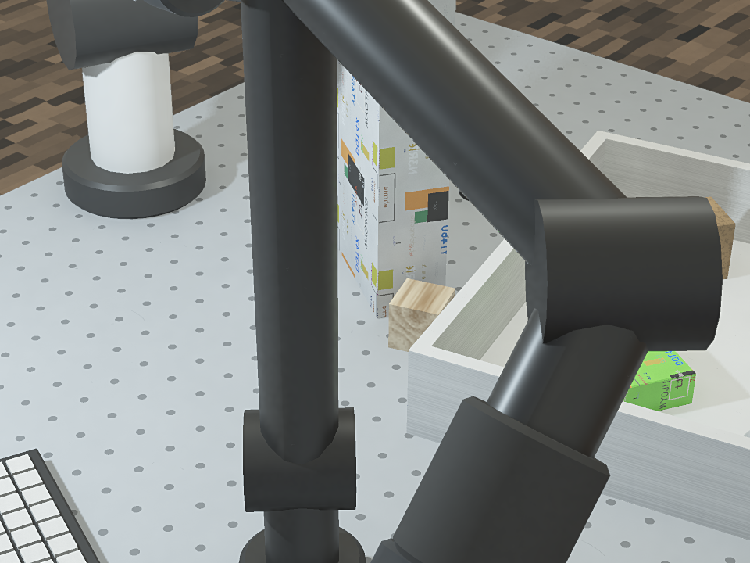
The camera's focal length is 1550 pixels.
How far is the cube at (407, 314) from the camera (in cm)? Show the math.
Real size ≈ 5.6 cm
Edges: (388, 337), (433, 284)
Apparent size = √((433 − 388)² + (337 − 284)²) = 70 px
Depth = focal length × real size ÷ apparent size = 1550 × 5.6 ÷ 70 = 124.0 cm
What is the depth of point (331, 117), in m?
0.788
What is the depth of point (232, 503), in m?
1.090
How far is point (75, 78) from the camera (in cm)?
331.7
